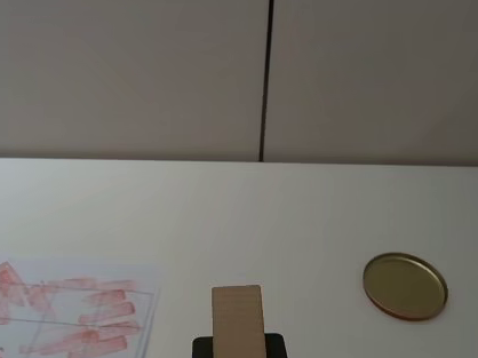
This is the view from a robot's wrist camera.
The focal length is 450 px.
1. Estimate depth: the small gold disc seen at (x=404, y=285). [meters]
Its depth is about 0.390 m.
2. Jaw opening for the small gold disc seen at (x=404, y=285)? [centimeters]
About 7.0 cm, judging by the image.
